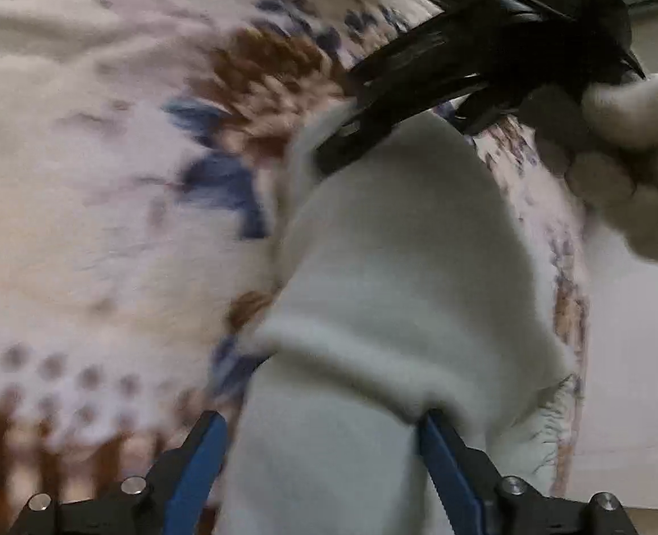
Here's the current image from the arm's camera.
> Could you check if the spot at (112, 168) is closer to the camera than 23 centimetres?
yes
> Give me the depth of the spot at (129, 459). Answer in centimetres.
about 12.6 centimetres
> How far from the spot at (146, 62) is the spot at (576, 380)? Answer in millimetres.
about 878 millimetres
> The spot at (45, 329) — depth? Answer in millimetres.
about 116 millimetres
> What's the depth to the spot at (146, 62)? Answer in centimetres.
about 16.0 centimetres
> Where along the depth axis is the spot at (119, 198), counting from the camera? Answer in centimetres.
about 14.5 centimetres
